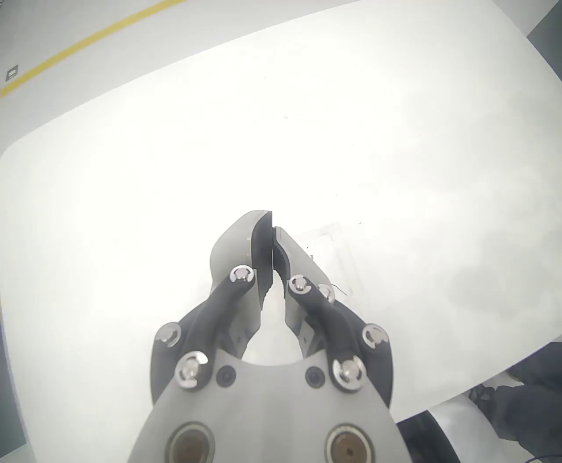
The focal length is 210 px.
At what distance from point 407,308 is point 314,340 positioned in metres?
0.226

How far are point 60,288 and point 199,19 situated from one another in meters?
0.589

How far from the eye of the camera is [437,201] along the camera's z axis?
26.4cm

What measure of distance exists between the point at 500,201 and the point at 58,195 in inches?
25.37

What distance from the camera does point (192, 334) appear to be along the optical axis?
68 mm

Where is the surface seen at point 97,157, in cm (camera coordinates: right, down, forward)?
(-27.7, -11.8, 31.6)

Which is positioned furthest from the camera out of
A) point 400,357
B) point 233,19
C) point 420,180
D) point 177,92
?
point 233,19

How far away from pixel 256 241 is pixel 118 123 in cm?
36.7

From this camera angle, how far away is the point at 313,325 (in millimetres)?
79

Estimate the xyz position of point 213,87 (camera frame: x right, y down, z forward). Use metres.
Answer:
(-0.093, -0.228, 0.322)

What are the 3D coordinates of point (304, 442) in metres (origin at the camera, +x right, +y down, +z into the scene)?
(0.007, 0.048, 0.045)

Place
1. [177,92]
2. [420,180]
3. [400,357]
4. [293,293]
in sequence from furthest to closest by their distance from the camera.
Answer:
[177,92]
[420,180]
[400,357]
[293,293]

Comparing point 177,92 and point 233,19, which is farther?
point 233,19

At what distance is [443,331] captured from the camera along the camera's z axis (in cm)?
23.7

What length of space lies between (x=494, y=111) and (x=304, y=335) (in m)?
0.432

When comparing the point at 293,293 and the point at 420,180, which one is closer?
the point at 293,293

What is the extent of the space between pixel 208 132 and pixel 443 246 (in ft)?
1.164

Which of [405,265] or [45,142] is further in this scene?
[45,142]

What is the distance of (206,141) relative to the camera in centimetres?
30.7

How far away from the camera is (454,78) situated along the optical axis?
0.295 m

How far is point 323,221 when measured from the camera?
27.2 centimetres

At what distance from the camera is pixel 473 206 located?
10.21 inches

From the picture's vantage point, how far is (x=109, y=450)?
235 mm
